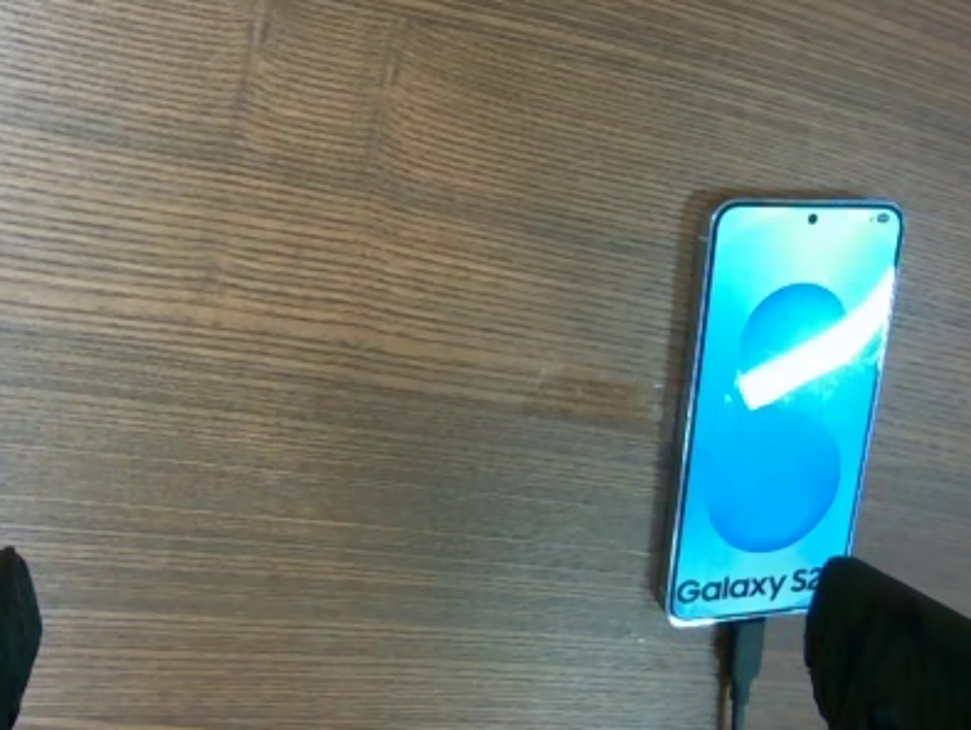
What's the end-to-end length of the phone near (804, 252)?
0.144 metres
